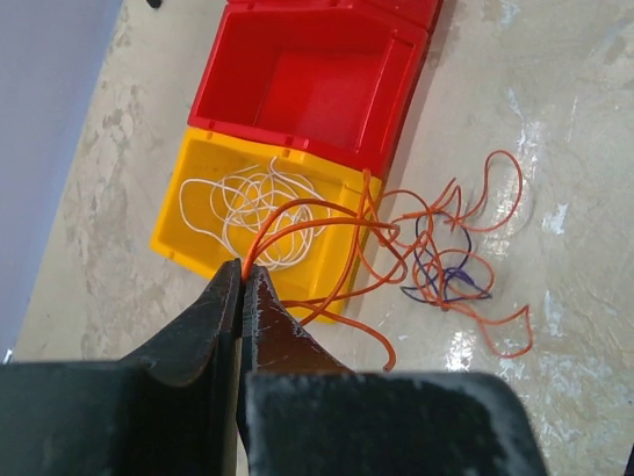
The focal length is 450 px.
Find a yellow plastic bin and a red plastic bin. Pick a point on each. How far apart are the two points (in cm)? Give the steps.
Yellow plastic bin: at (211, 156), depth ≈ 43.0 cm
Red plastic bin: at (317, 80), depth ≈ 43.6 cm
Difference across the image ≈ 12.5 cm
Depth difference = 43.6 − 43.0 = 0.6 cm
Straight-line distance = √(difference across the image² + depth difference²) = √(12.5² + 0.6²) = 12.5 cm
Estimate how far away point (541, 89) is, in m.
0.32
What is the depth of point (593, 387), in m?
0.03
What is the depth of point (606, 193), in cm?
28.5
